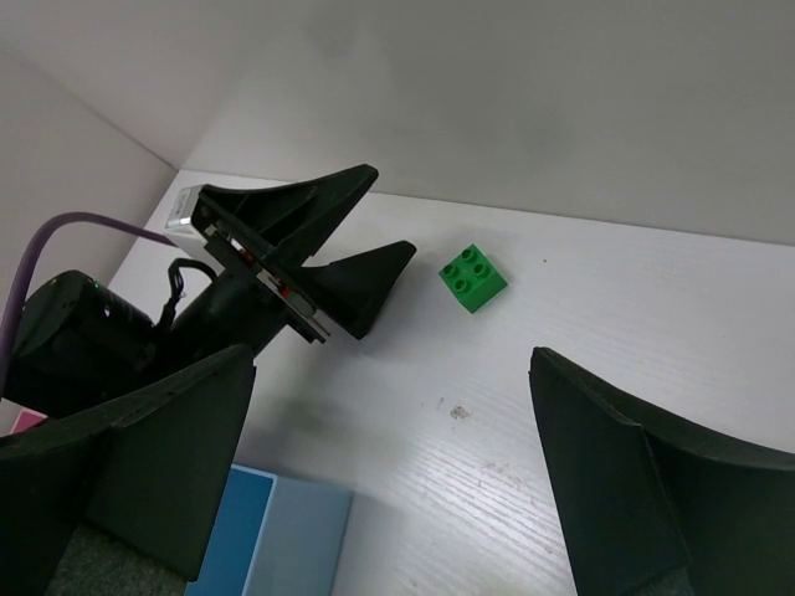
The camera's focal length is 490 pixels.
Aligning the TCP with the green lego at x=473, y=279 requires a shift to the right.
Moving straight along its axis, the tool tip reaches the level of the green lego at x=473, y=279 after 13.1cm.
